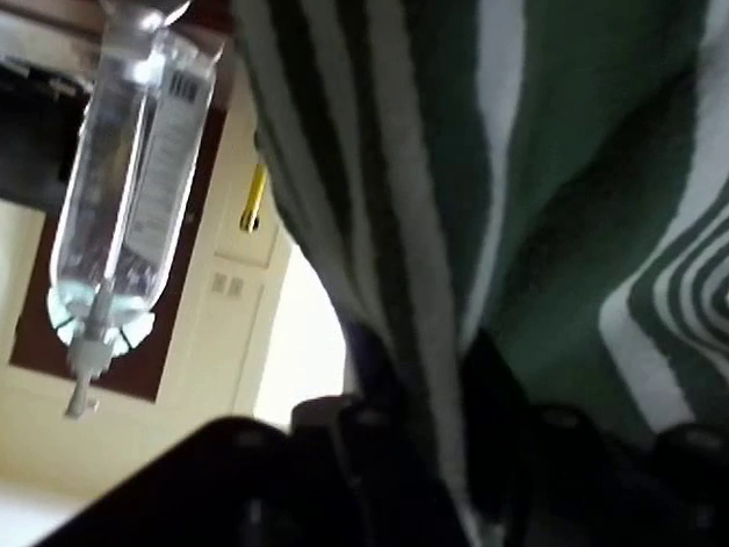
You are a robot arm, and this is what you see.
Estimate the camera's range to pixel (431, 424). [m] Roughly is fine. Answer in JSON.
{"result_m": 0.14}
Looking at this photo, what's the depth of pixel (561, 544) in m? Roughly is fine. Answer in JSON.
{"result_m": 0.11}
How far off is pixel (461, 95) from whoever took this picture in m? Roughly is fine. Answer in JSON.
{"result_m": 0.12}
Distance between pixel (489, 346) and pixel (461, 95) please
[m] Roughly is fine. Answer in JSON.
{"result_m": 0.05}
Distance of pixel (438, 115) from the lens in m? Roughly is fine. Answer in JSON.
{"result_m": 0.12}
Between pixel (489, 346) and pixel (102, 504), which is at greater depth? Answer in JSON.
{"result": "pixel (489, 346)"}
Please determine how far apart pixel (431, 424) and pixel (561, 544) are. [m] Roughly is fine. Answer in JSON.
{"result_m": 0.03}
